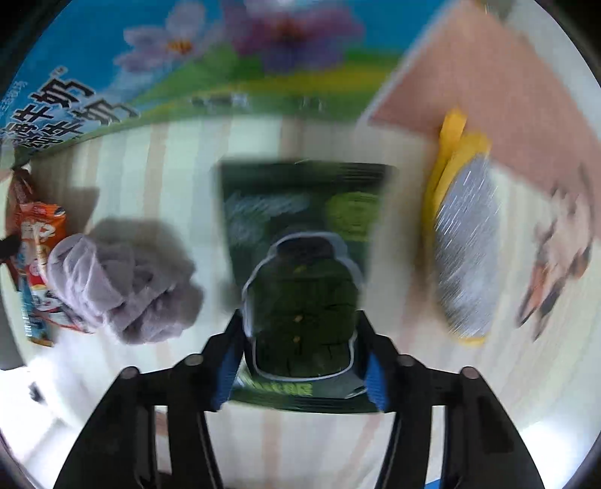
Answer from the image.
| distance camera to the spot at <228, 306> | 4.9 in. |
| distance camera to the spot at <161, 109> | 3.6 in. |
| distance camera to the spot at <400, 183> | 4.4 in. |
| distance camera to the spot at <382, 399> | 2.5 in. |
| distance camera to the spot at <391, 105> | 4.1 in. |
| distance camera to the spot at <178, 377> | 2.4 in. |
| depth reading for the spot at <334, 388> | 3.6 in. |
